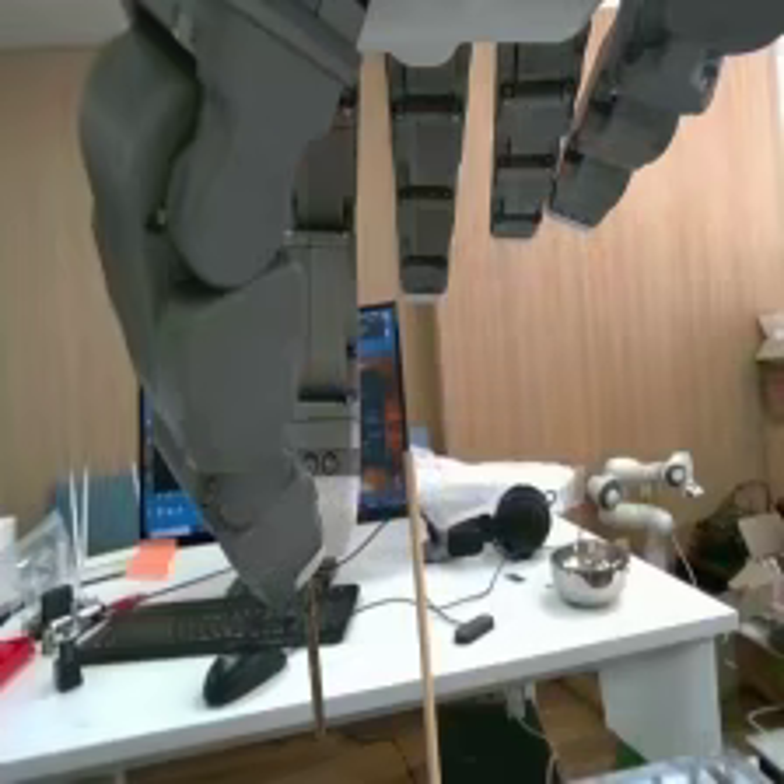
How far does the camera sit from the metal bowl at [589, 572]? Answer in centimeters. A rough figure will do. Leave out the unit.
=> 68
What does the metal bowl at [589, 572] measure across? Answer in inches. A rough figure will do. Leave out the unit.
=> 4
